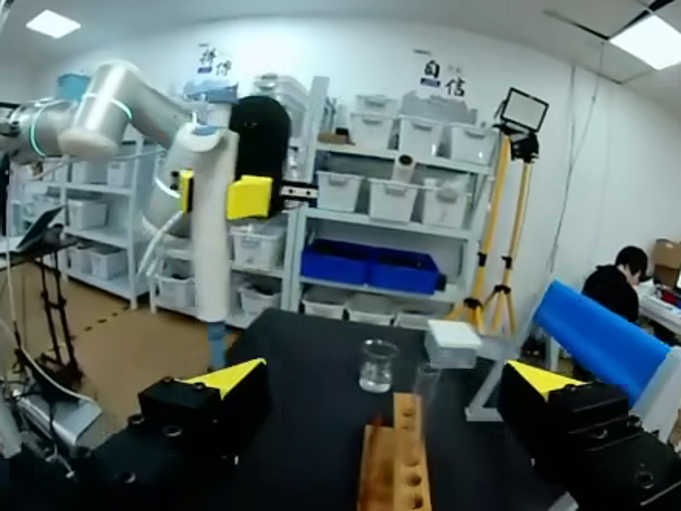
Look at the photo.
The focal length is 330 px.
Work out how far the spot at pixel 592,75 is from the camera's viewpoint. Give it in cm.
195.9 centimetres.
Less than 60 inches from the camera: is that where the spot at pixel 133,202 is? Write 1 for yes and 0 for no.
0
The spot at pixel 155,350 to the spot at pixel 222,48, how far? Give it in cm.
251.9 centimetres.
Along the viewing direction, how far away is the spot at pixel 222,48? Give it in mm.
2402 millimetres.
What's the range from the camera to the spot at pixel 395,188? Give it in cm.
181.0 centimetres.
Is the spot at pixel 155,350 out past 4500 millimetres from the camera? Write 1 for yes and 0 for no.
0
